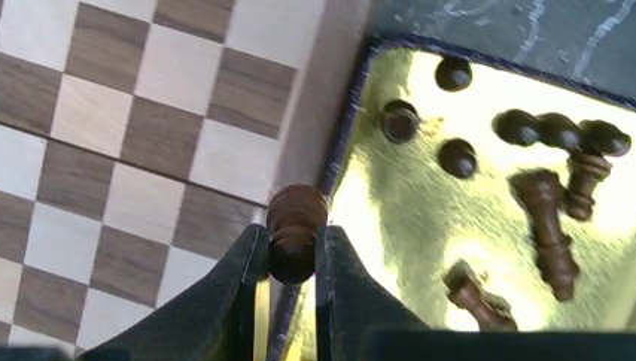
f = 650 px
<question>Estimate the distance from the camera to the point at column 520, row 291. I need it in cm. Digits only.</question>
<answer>28.6</answer>
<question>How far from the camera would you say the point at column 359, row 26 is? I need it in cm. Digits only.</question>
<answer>24.8</answer>
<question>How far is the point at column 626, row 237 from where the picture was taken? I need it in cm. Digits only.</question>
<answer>27.6</answer>
